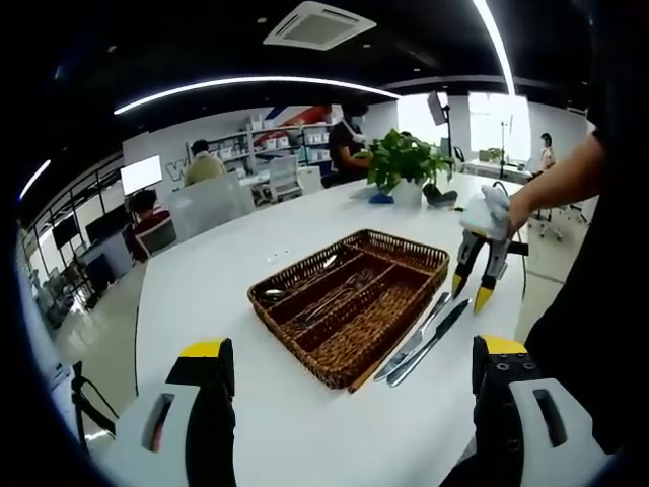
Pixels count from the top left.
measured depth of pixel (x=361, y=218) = 80.6 centimeters
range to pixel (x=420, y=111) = 442.2 centimeters
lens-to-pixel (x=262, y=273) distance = 51.8 centimeters
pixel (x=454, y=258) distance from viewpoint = 49.6 centimeters
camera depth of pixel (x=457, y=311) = 33.7 centimeters
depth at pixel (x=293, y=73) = 323.3 centimeters
